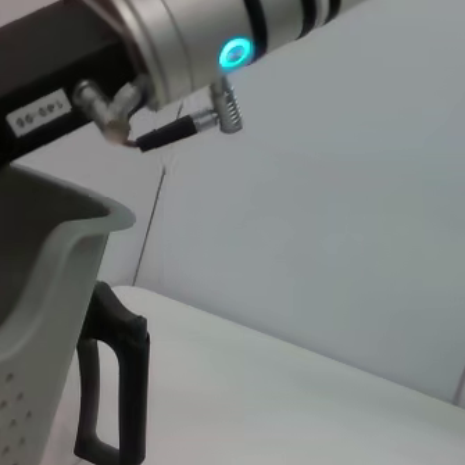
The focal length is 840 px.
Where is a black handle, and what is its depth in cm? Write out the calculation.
Pixel: (108, 325)
Endpoints: (81, 377), (148, 379)
Span in pixels = √((148 - 81)² + (379 - 377)²) = 67 px
True span ≈ 3.8 cm
Depth = focal length · true span / span in pixels = 840 · 3.8 / 67 = 47.6 cm
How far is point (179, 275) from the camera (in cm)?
97.6
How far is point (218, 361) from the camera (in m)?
0.813
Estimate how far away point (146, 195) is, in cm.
94.2
